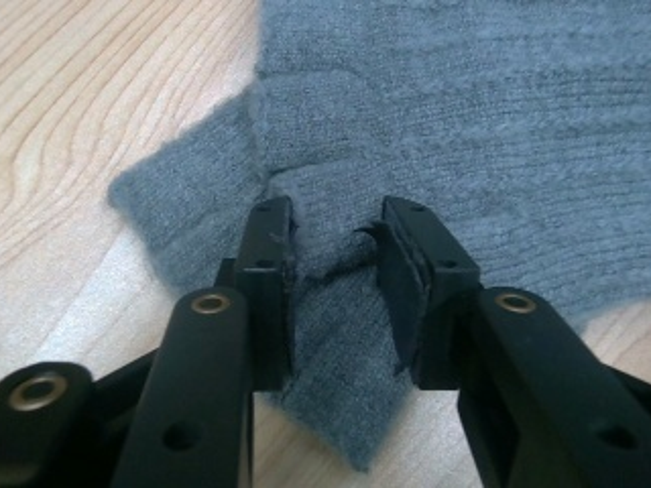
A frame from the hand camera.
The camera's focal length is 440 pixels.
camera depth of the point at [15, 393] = 2.2 in
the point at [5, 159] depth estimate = 4.6 in
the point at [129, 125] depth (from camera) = 4.8 in
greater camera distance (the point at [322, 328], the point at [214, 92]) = The point at [214, 92]
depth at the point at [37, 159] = 4.6 in
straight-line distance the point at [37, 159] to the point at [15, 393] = 3.3 in
